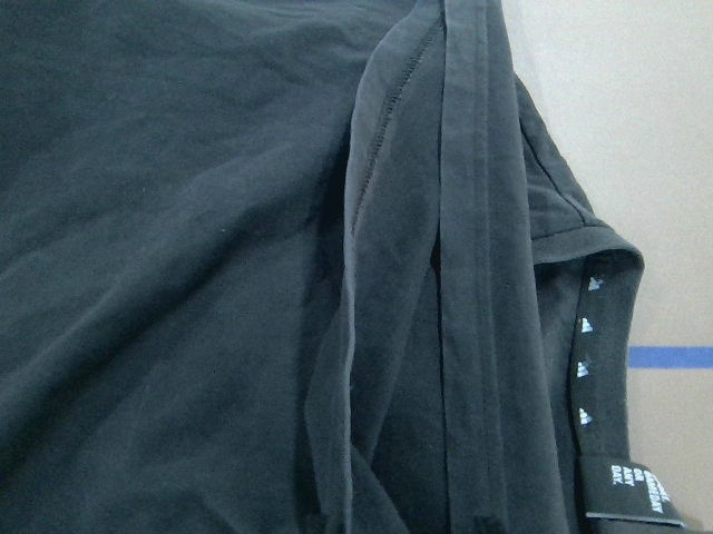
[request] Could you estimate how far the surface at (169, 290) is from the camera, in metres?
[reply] 0.213 metres.
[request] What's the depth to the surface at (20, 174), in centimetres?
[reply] 23.2 centimetres.
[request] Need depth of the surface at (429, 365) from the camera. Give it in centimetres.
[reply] 20.9 centimetres.
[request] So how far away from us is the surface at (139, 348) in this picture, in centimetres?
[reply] 20.8 centimetres.
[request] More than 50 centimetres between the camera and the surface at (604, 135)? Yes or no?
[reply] No.
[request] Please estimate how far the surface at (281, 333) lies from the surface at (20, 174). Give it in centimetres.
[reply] 14.0 centimetres.
